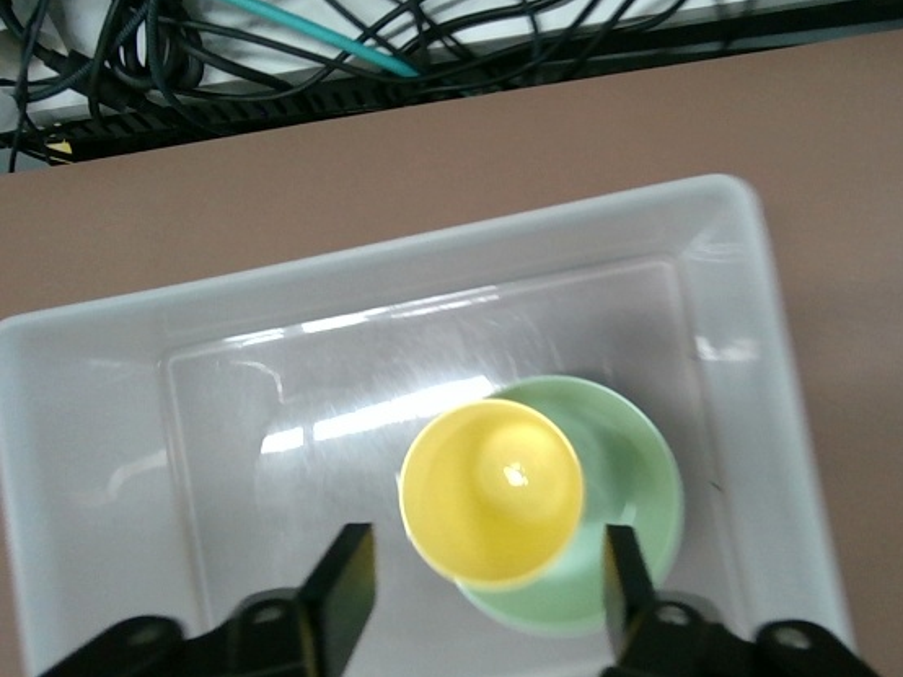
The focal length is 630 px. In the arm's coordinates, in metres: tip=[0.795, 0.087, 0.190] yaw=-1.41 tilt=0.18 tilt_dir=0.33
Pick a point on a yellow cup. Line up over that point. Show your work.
Yellow cup: at (491, 490)
Spot straight below the gripper: (516, 496)
Offset right in the picture ≈ -0.012 m
Offset up in the picture ≈ 0.003 m
Picture right, in the arm's axes = (cos(yaw), sin(yaw)) = (cos(-1.41), sin(-1.41)) = (0.160, -0.987)
Picture up, in the arm's axes = (-sin(yaw), cos(yaw)) = (0.987, 0.160)
Move = offset right × picture right + offset up × picture up = -0.012 × (0.160, -0.987) + 0.003 × (0.987, 0.160) = (0.001, 0.012) m
Goal = tip + move = (0.795, 0.087) + (0.001, 0.012) = (0.796, 0.099) m
Distance to move = √(0.001² + 0.012²) = 0.012 m
Lined up before the move (within 0.02 m)? 0.012 < 0.02, so yes
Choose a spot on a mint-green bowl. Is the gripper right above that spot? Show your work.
Mint-green bowl: at (628, 508)
Spot straight below the gripper: (516, 496)
Offset right in the picture ≈ 0.058 m
Offset up in the picture ≈ -0.011 m
Picture right, in the arm's axes = (cos(yaw), sin(yaw)) = (cos(-1.41), sin(-1.41)) = (0.160, -0.987)
Picture up, in the arm's axes = (-sin(yaw), cos(yaw)) = (0.987, 0.160)
Move = offset right × picture right + offset up × picture up = 0.058 × (0.160, -0.987) + (-0.011) × (0.987, 0.160) = (-0.002, -0.059) m
Goal = tip + move = (0.795, 0.087) + (-0.002, -0.059) = (0.793, 0.028) m
Distance to move = √((-0.002)² + (-0.059)²) = 0.059 m
Lined up (within 0.02 m)? 0.059 ≥ 0.02, so no
